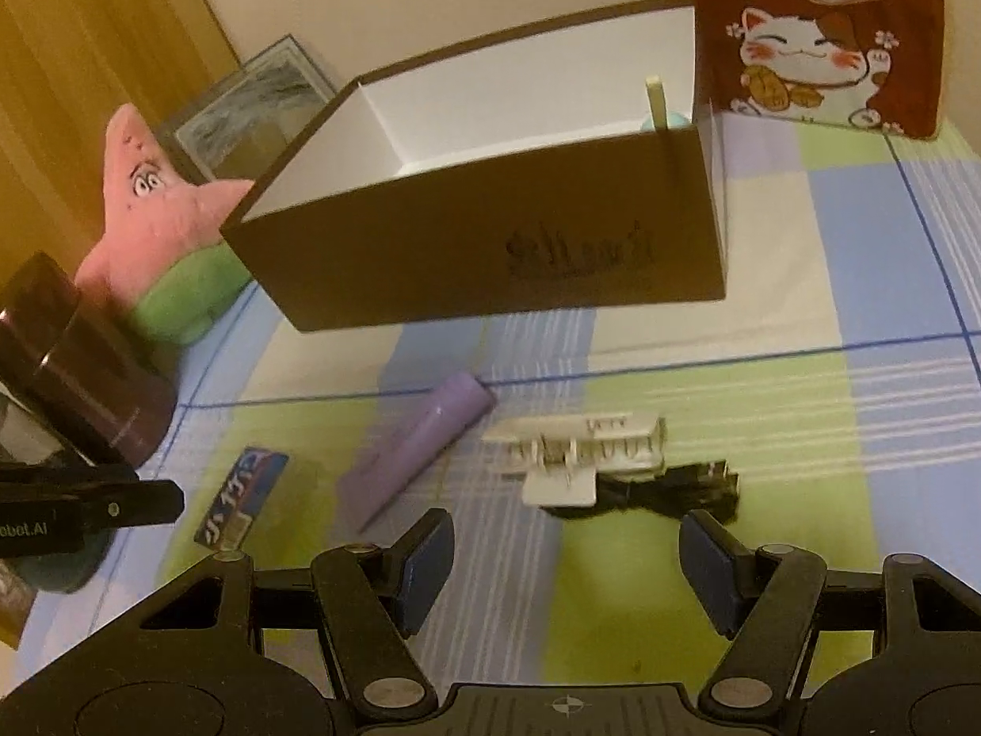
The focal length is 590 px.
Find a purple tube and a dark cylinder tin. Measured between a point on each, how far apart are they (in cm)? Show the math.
Purple tube: at (418, 446), depth ≈ 32.5 cm
Dark cylinder tin: at (70, 359), depth ≈ 35.1 cm
Difference in the image plane ≈ 31.8 cm
Depth difference = 35.1 − 32.5 = 2.6 cm
Straight-line distance = √(difference in the image plane² + depth difference²) = √(31.8² + 2.6²) = 31.9 cm
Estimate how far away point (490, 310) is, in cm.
39.6
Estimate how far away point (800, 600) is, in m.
0.08
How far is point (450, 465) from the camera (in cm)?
33.2
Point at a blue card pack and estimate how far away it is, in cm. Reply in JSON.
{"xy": [240, 498], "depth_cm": 31.8}
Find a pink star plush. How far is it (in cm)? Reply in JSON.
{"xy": [165, 220], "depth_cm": 44.0}
